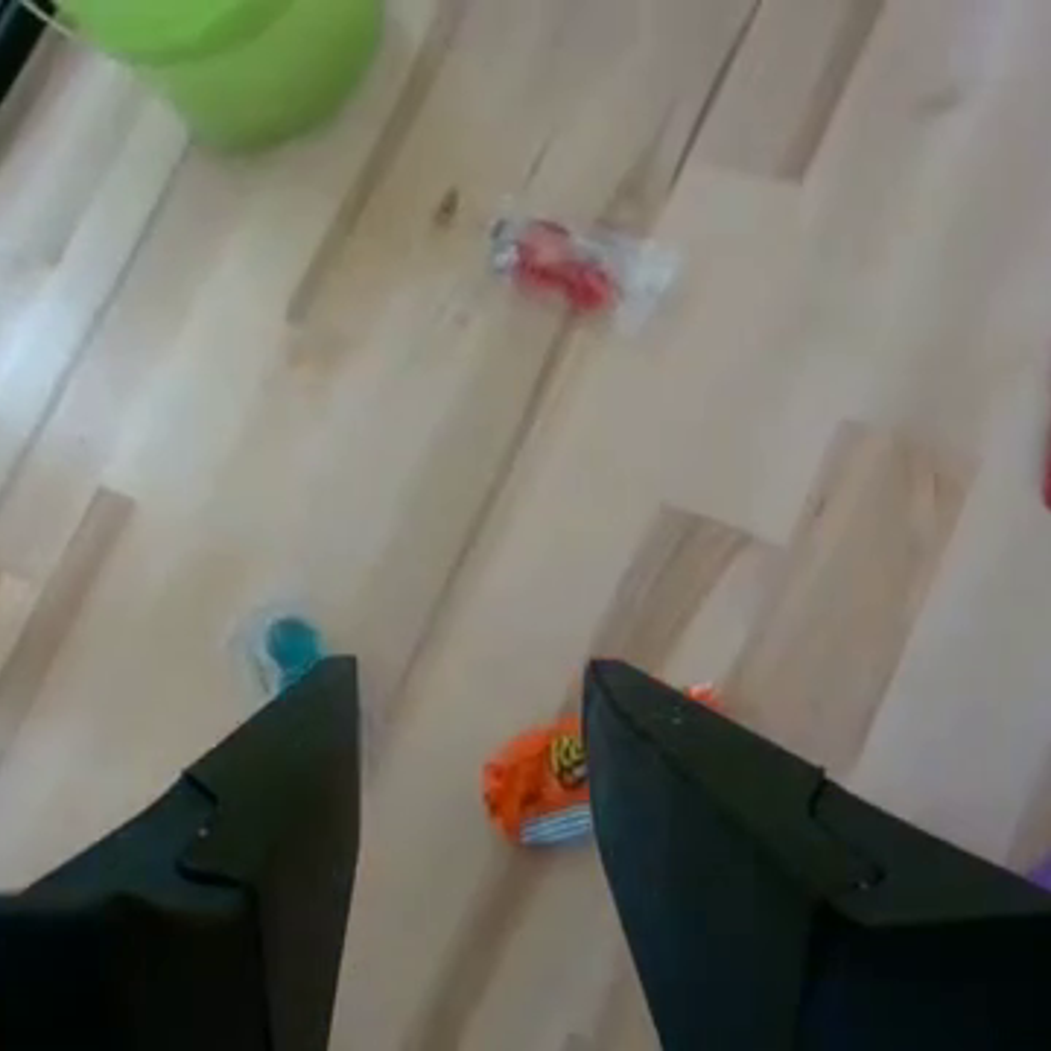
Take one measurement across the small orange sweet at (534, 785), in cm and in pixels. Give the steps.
Physical size ≈ 3.4 cm
Endpoints: (531, 730), (538, 841)
Size in pixels = √((538 − 531)² + (841 − 730)²) = 111 px
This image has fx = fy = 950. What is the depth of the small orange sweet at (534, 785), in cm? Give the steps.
Depth = focal length × physical size ÷ size in pixels = 950 × 3.4 ÷ 111 = 29.1 cm
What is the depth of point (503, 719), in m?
0.322
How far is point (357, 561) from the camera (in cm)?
35.7
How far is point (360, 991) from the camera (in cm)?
31.3
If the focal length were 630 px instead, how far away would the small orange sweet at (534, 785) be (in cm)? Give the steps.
Depth = focal length × physical size ÷ size in pixels = 630 × 3.4 ÷ 111 = 19.3 cm
